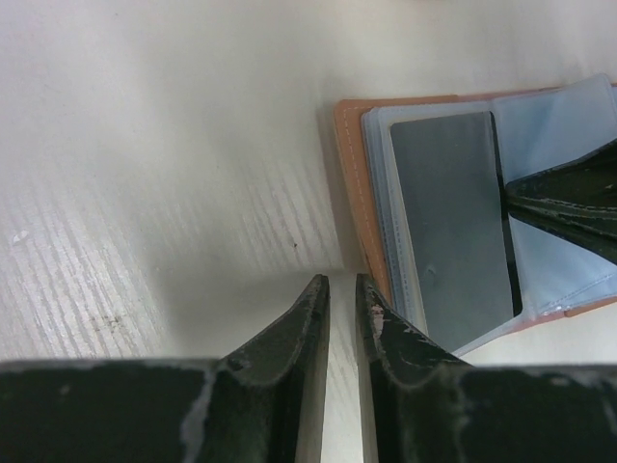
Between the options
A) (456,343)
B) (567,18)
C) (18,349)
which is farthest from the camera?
(567,18)

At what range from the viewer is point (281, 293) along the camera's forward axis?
0.487ft

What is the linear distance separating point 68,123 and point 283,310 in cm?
8.8

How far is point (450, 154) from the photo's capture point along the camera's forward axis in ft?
0.506

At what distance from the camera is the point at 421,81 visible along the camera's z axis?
0.161m

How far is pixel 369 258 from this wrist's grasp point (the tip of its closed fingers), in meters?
0.014

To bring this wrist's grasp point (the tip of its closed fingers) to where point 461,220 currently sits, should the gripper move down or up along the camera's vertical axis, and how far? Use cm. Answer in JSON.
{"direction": "up", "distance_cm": 2.3}

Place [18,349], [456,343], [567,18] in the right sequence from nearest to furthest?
[18,349], [456,343], [567,18]

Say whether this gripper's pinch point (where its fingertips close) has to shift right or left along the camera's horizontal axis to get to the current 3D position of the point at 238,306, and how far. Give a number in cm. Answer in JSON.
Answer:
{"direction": "left", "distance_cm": 3.5}

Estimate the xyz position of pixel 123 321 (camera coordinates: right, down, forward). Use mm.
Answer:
(-57, 28, 135)

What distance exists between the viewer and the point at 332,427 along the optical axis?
0.156 meters

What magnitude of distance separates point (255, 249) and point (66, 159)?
62 mm

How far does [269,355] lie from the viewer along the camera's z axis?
3.13 inches

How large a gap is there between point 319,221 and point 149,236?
0.185ft

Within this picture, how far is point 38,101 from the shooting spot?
126 millimetres

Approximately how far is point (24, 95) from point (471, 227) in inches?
6.04

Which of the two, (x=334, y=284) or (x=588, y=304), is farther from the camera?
(x=588, y=304)

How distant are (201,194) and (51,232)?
44 mm

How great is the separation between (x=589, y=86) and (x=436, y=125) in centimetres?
8.9

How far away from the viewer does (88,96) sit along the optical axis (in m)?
0.130

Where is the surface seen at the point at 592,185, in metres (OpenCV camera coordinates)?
(0.102, -0.017, 0.140)

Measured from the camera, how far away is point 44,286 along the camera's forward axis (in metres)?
0.128

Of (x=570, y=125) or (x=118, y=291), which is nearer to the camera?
(x=118, y=291)

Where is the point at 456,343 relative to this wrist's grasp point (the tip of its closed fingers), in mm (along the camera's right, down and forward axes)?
(47, 26, 11)

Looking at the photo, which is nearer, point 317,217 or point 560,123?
point 317,217

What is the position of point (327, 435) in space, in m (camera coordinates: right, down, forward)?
(0.007, 0.076, 0.155)

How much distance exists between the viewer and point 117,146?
13.2 cm
